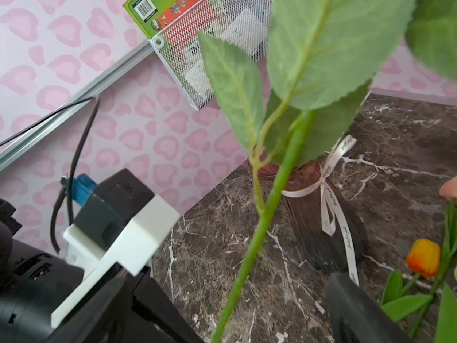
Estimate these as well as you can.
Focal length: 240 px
left/right distance from the fingertips to the tulip stem at (x=410, y=283)
(Unit: centimeters) Roughly is fine. Say it as you would aloud.
Answer: right: twenty-four centimetres
How close are the fingertips to the orange-yellow tulip at (x=425, y=254), distance-wise (centimeters)? Roughly is fine. Say it as you would aloud.
Answer: thirty-five centimetres
Say the depth of the tulip stem at (x=410, y=283). (Unit: centimeters) Roughly is fine. Say it as you would aloud.
Answer: thirty-two centimetres
